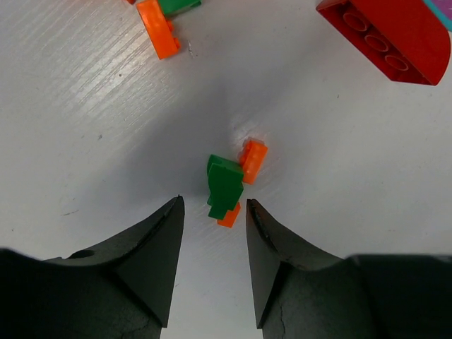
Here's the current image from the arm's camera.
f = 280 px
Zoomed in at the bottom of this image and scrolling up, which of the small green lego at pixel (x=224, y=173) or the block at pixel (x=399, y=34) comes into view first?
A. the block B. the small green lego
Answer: B.
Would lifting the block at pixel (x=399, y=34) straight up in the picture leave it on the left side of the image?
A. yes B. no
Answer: B.
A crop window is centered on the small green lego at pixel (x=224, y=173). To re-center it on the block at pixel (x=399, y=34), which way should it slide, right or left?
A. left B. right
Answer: B.
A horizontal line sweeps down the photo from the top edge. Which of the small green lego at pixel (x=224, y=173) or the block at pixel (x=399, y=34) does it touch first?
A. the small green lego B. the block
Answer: B.
